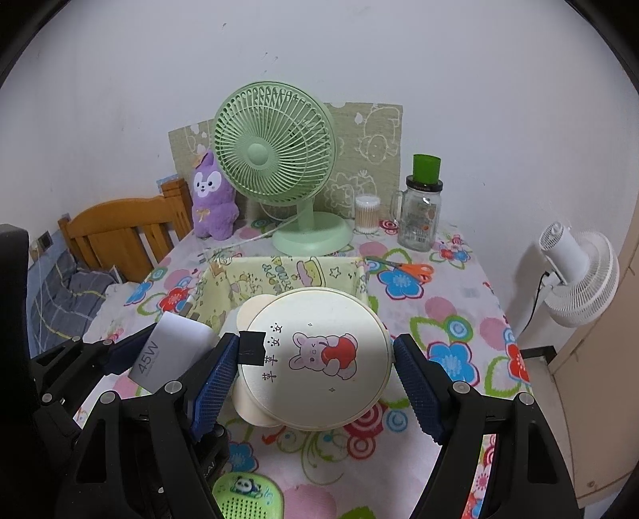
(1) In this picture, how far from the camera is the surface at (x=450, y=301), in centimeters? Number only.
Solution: 35.3
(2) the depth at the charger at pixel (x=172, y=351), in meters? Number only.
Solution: 0.125
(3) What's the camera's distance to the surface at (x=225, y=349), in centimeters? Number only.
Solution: 9.9
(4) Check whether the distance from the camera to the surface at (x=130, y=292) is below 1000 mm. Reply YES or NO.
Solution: YES
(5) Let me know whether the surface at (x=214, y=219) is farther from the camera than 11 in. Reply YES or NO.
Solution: YES
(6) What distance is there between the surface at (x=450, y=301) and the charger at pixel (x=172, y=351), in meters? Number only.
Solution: 0.378
